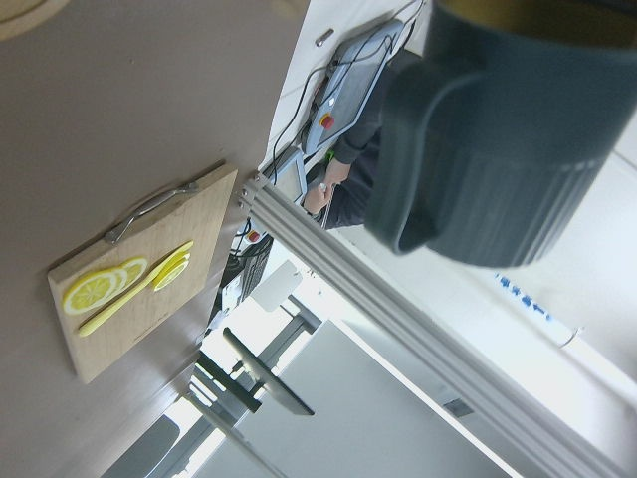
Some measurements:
range to the cup located at column 497, row 138 (centimeters) ... 15.8
